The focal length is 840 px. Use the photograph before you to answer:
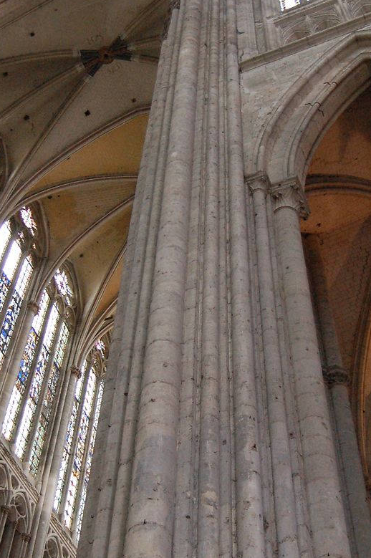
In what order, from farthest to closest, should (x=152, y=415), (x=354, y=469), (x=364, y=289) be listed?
(x=364, y=289) > (x=354, y=469) > (x=152, y=415)

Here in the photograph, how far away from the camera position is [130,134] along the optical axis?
18.8 m

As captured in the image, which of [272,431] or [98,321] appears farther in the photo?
[98,321]

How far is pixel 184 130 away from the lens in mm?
8728

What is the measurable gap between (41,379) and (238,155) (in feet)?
33.3

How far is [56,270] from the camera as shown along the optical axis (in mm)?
18961

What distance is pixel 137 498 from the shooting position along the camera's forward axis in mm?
5069

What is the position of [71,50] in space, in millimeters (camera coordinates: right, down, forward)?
(-2351, -4717, 17562)

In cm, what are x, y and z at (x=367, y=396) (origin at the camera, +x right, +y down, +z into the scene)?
(300, 194, 1362)

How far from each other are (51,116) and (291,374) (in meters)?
12.9

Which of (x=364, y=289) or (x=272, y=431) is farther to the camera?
(x=364, y=289)

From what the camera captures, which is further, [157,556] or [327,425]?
[327,425]

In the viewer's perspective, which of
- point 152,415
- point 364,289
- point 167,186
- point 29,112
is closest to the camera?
point 152,415

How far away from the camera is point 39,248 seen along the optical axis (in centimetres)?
1913

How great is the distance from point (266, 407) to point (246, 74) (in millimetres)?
5700

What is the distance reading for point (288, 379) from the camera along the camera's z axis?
21.1ft

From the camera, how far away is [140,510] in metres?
4.98

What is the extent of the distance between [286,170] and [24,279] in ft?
34.5

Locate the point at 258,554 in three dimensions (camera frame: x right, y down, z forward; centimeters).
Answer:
(43, 163, 489)

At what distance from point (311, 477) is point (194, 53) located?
6.21 meters

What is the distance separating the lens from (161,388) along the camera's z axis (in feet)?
18.9

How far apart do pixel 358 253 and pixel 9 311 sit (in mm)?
7363

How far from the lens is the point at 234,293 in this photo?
6.78m
